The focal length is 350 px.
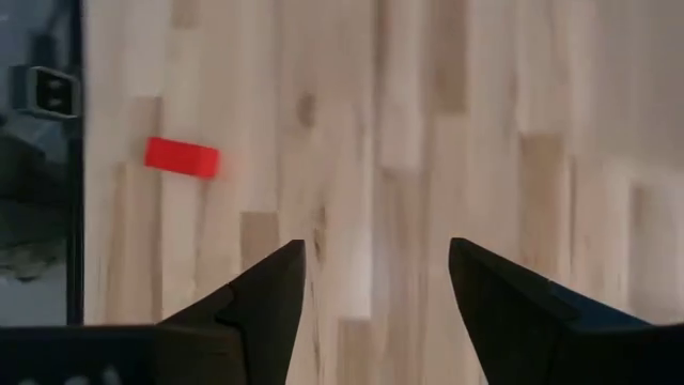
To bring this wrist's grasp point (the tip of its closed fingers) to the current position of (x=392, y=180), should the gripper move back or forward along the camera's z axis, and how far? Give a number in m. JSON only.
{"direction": "forward", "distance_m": 0.221}

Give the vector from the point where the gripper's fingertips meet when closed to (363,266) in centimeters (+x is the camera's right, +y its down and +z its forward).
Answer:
(0.4, 5.2, 22.5)

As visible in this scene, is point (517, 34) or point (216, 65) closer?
point (517, 34)

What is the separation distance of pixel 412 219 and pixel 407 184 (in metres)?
0.034

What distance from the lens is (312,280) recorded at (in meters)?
0.341

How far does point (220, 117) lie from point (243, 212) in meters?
0.100

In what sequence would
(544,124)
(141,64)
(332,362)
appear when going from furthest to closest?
(141,64) → (332,362) → (544,124)

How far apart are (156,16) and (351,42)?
213mm

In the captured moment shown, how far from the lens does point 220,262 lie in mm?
354

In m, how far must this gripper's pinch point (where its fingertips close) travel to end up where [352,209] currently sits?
0.226

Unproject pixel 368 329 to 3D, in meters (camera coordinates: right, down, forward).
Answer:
(0.018, 0.131, 0.334)

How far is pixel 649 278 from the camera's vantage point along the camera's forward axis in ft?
0.988

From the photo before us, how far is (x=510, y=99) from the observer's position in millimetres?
316

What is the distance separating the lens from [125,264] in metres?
0.369

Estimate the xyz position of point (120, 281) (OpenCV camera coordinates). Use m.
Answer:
(-0.246, 0.095, 0.370)

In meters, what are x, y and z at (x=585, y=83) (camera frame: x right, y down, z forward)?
(0.211, -0.098, 0.308)

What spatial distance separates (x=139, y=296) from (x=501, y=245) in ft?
1.220

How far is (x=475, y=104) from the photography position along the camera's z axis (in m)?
0.320

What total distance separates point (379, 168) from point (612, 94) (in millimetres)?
216

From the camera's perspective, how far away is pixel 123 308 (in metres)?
0.369

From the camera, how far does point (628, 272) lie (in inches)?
11.94

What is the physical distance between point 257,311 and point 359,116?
0.286 metres

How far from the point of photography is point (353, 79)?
0.335 metres

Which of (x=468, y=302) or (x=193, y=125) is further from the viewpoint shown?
(x=193, y=125)

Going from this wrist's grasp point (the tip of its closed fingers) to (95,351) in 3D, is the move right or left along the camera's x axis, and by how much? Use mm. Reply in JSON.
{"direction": "left", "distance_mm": 37}

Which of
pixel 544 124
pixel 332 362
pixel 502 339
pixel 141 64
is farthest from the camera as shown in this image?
pixel 141 64

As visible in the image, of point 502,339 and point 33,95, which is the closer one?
point 502,339
